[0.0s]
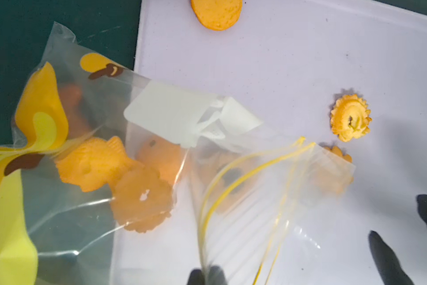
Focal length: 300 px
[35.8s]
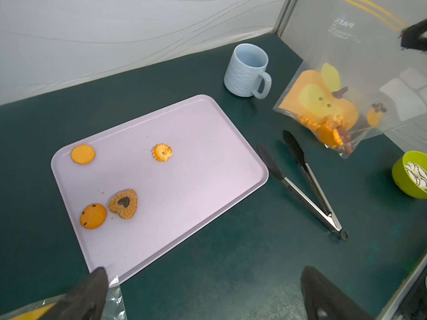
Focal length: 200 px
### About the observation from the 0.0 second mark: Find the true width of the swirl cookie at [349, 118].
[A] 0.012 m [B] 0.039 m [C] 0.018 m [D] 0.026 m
B

